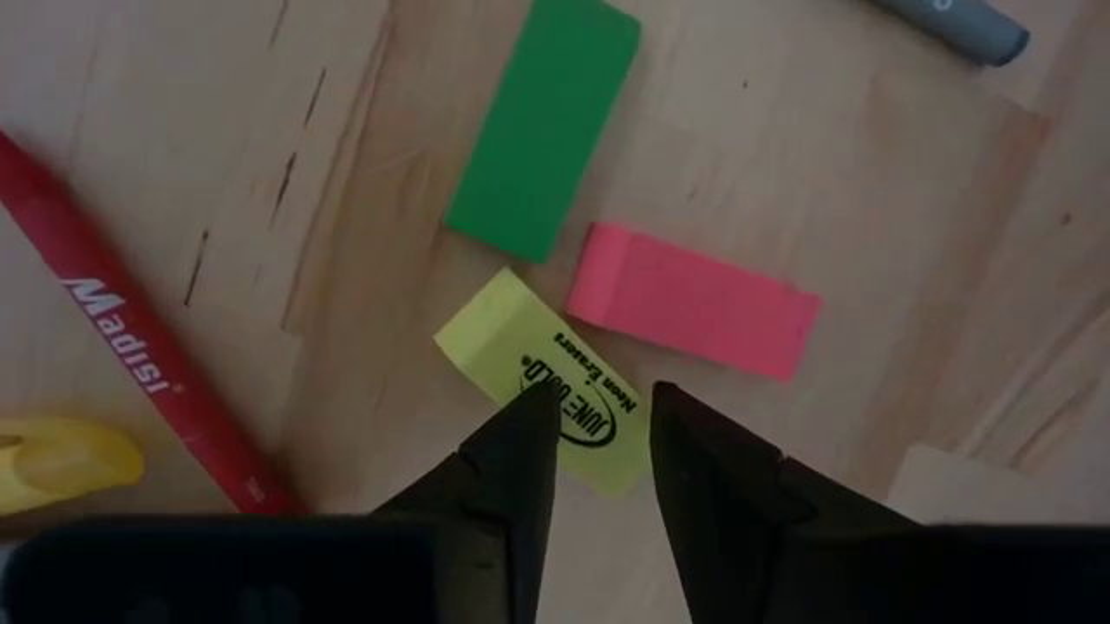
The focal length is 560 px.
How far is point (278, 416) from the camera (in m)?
0.10
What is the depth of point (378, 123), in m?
0.10
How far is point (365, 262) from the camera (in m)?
0.10
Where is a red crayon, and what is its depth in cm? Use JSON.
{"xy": [148, 354], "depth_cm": 9.2}
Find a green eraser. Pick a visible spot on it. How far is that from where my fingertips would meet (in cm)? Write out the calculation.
Where the fingertips would meet: at (610, 415), depth ~ 11.0 cm
Green eraser: at (541, 120), depth ~ 9.9 cm
Forward = object depth - fingertip depth = 9.9 - 11.0 = -1.1 cm
Right of the fingertips ~ -1.3 cm
Down from the fingertips ~ -5.4 cm
Total distance = sqrt(forward**2 + right**2 + down**2) = sqrt((-1.1)**2 + (-1.3)**2 + (-5.4)**2) = 5.7 cm
